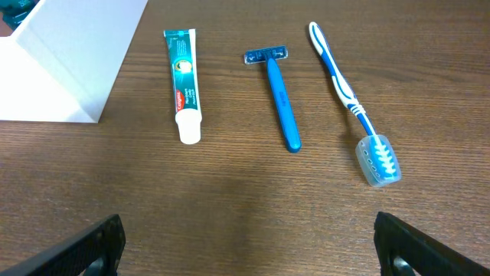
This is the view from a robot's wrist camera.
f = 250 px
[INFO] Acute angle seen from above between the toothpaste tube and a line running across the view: 81 degrees
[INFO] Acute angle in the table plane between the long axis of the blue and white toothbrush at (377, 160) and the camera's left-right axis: 81 degrees
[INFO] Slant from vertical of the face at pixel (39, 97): 2 degrees
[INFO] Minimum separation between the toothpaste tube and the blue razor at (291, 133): 4.7 cm
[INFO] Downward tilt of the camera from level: 61 degrees
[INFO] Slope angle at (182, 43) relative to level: 10 degrees
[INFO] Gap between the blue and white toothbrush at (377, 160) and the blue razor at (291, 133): 2.9 cm
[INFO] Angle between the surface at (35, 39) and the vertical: 2 degrees
